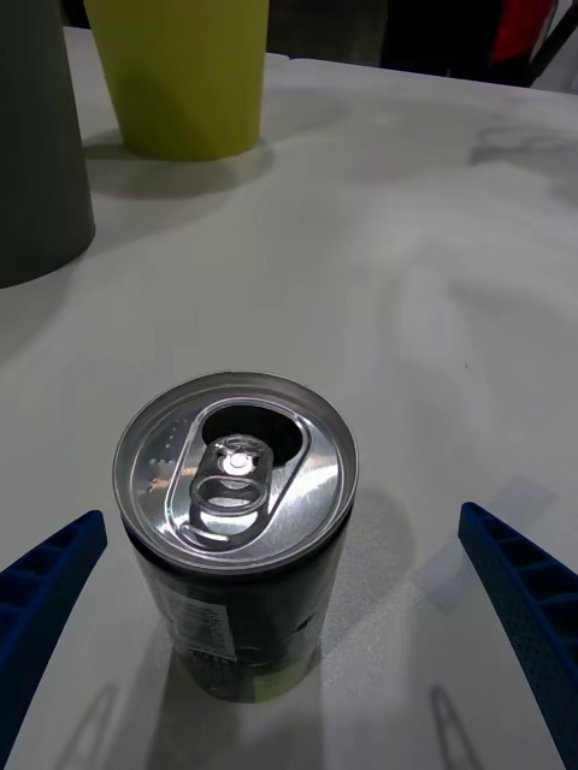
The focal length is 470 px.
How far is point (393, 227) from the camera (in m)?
0.407
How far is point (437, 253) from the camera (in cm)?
37.8
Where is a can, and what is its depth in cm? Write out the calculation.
Pixel: (240, 517)
Edges: (118, 505), (338, 559)
Size in pixels = sqrt((338 - 118)^2 + (559 - 505)^2) = 227 px
Real size ≈ 5.0 cm
Depth = focal length * real size / size in pixels = 470 * 5.0 / 227 = 10.4 cm
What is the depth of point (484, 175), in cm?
50.3
